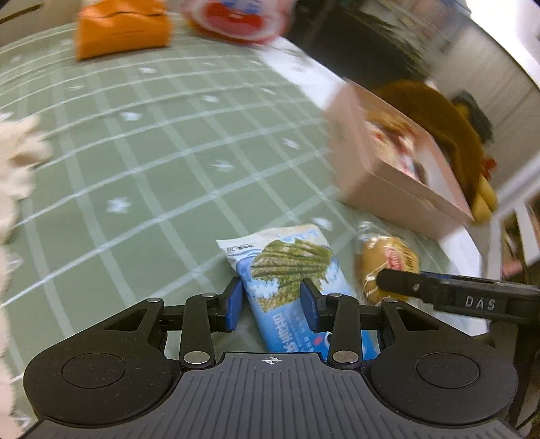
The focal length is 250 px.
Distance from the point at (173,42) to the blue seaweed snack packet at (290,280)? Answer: It comes to 424 millimetres.
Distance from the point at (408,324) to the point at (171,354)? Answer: It comes to 126 millimetres.
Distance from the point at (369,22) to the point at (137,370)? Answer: It comes to 2366 millimetres.
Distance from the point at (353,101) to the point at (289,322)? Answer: It comes to 272 millimetres.
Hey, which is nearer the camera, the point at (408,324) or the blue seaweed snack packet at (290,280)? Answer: It's the point at (408,324).
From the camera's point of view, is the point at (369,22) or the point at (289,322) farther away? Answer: That would be the point at (369,22).
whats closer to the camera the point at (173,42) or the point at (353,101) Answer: The point at (353,101) is closest.
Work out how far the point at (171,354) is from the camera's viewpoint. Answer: Around 126 millimetres.
